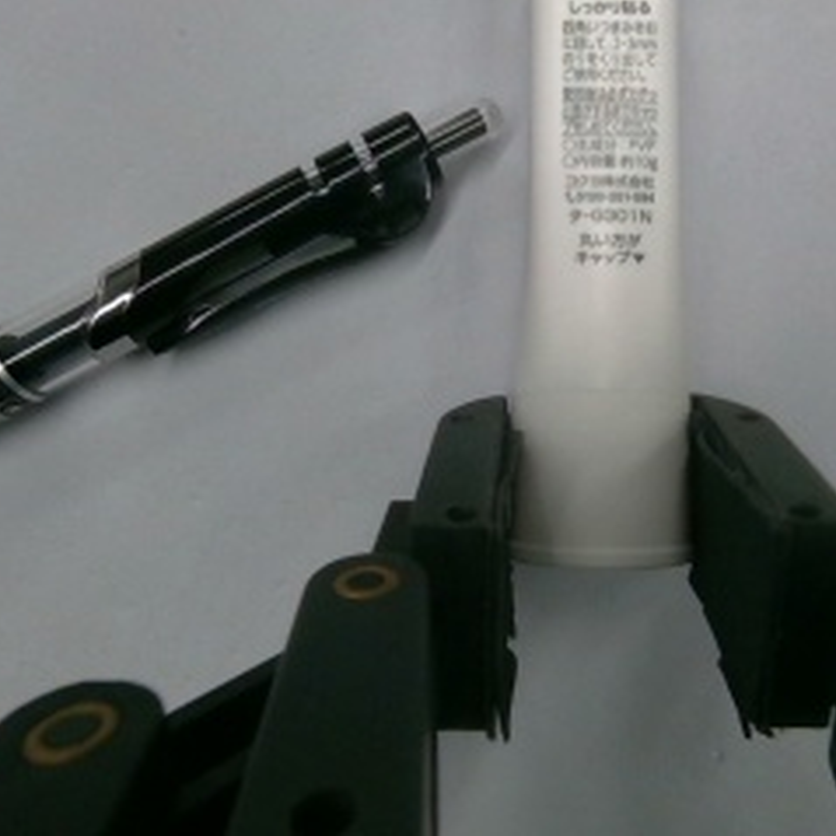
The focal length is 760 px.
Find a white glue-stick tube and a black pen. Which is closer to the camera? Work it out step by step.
White glue-stick tube: pixel (603, 390), depth ~ 8.0 cm
Black pen: pixel (344, 204), depth ~ 10.7 cm
Compare the depths: 8.0 < 10.7
Answer: white glue-stick tube
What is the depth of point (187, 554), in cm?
11.5
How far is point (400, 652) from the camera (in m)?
0.060
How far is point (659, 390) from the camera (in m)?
0.082
